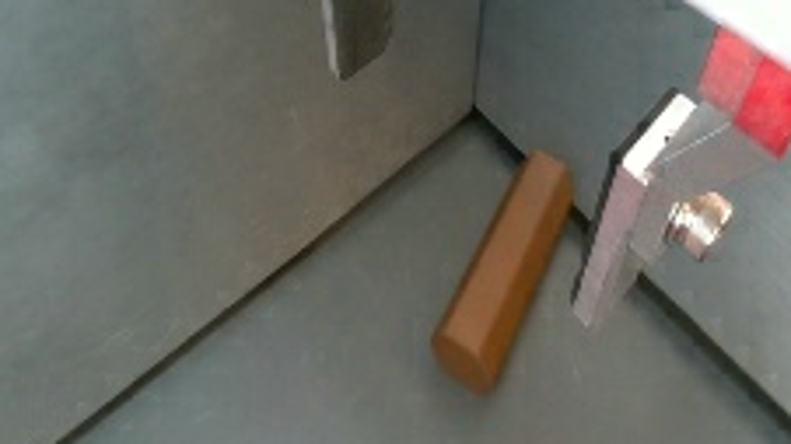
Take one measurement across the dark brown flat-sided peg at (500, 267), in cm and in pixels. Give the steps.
Actual size ≈ 3.4 cm
Opposite edges: (478, 256), (537, 286)
Apparent size = √((537 − 478)² + (286 − 256)²) = 66 px
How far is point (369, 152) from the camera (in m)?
0.305
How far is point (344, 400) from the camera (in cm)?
26.0
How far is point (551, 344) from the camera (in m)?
0.274
